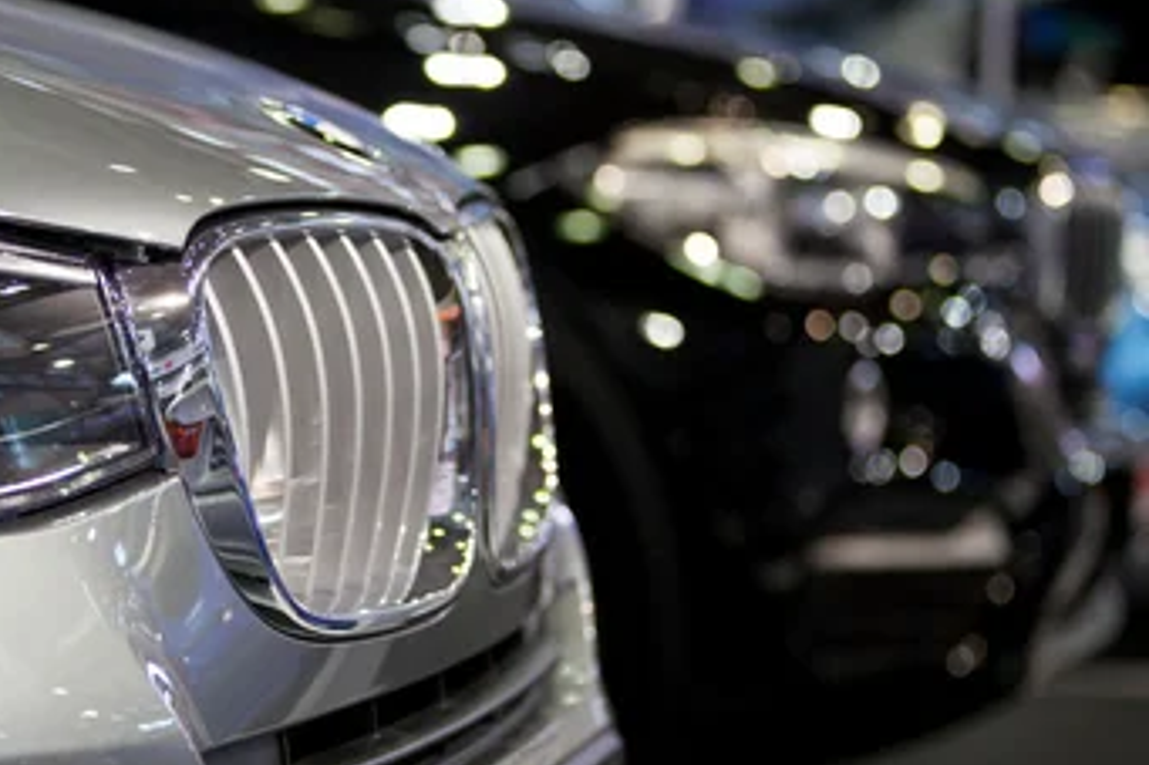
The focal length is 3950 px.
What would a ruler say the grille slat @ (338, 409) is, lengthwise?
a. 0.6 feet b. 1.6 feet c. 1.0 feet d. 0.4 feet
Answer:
a
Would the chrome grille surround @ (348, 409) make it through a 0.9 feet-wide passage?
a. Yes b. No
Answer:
a
